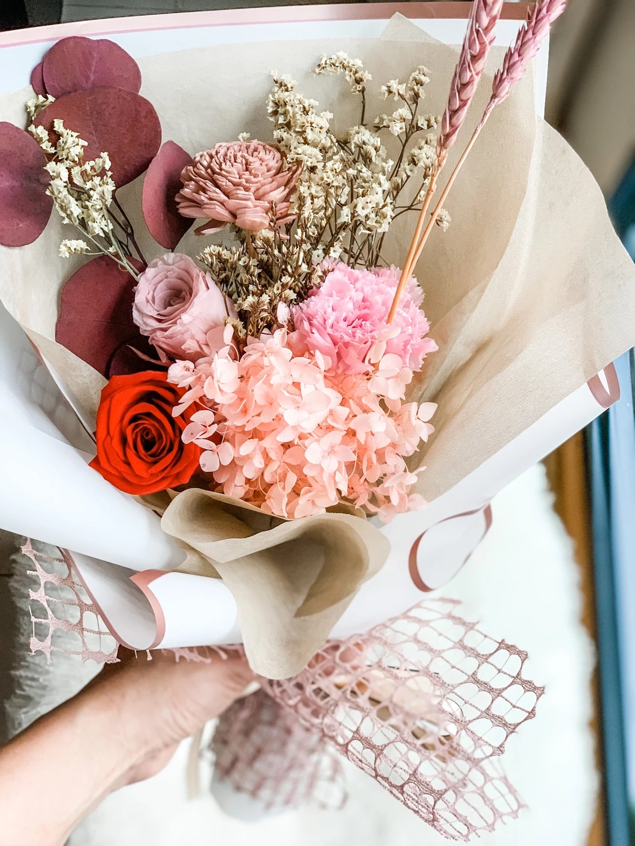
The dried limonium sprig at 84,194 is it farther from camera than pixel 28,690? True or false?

False

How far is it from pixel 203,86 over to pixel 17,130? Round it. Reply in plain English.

Roughly 4 inches.

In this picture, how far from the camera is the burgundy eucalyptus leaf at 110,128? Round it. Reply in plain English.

Around 15 inches.

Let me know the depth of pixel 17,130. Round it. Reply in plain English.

14 inches.

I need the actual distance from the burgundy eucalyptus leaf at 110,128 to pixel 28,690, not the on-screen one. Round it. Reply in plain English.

I get 12 inches.

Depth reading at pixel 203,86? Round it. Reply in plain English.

Estimated at 15 inches.

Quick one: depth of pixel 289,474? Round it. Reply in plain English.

I'd estimate 14 inches.

